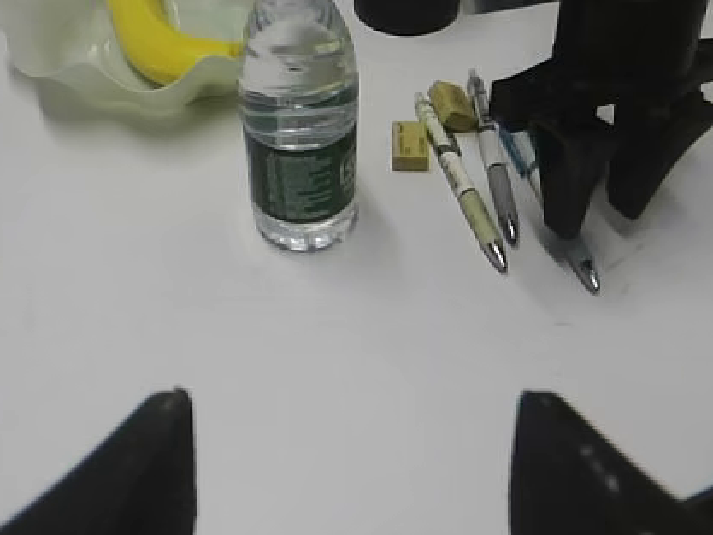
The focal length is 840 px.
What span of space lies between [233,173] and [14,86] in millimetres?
170

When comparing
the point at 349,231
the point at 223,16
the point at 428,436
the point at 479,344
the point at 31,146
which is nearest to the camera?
the point at 428,436

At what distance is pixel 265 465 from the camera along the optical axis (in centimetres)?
37.6

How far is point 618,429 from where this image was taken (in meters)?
0.39

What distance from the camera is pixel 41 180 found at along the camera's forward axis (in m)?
0.49

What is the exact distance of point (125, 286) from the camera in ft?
1.44

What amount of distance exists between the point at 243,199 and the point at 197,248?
4.4 centimetres

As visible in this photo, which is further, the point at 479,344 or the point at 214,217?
the point at 214,217

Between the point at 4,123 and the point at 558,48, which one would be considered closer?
the point at 558,48

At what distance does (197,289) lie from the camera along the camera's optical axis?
436mm

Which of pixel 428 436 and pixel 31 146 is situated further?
pixel 31 146

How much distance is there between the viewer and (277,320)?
0.42 metres

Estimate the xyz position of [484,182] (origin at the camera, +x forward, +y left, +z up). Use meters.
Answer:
(0.491, -0.075, 0.050)

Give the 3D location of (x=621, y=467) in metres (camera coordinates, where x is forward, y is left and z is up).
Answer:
(0.097, -0.030, -0.022)

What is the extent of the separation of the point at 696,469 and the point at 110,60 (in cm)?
42.7

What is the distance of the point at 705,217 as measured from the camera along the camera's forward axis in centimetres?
47.3

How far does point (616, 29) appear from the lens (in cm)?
36.6

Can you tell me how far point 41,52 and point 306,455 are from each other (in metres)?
0.32

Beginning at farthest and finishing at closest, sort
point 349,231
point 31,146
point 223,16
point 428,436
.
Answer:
1. point 223,16
2. point 31,146
3. point 349,231
4. point 428,436

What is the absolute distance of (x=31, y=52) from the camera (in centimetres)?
51.3

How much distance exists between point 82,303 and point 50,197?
0.272ft

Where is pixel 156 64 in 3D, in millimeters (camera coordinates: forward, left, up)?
(516, 125, 127)

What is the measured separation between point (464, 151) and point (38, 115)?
267 millimetres
